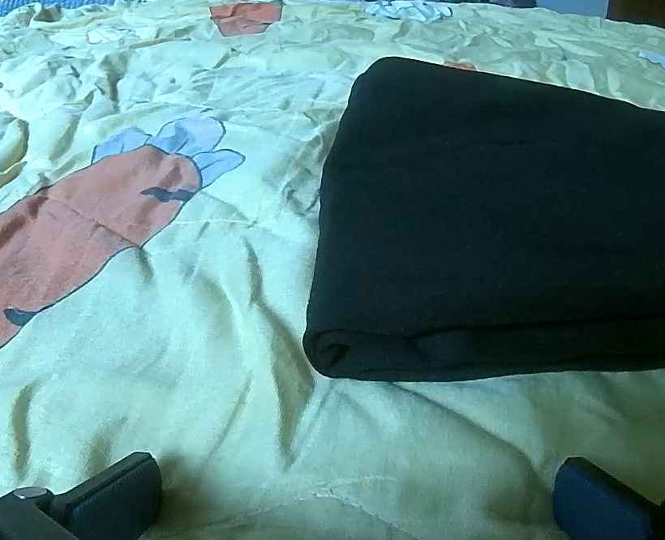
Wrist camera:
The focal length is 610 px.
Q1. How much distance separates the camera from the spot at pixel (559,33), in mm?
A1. 580 mm.

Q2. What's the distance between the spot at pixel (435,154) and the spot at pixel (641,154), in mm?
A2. 99 mm.

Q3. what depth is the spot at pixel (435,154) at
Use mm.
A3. 254 mm.

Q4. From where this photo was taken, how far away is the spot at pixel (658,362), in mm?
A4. 166 mm.

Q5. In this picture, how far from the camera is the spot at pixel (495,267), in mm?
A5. 179 mm.

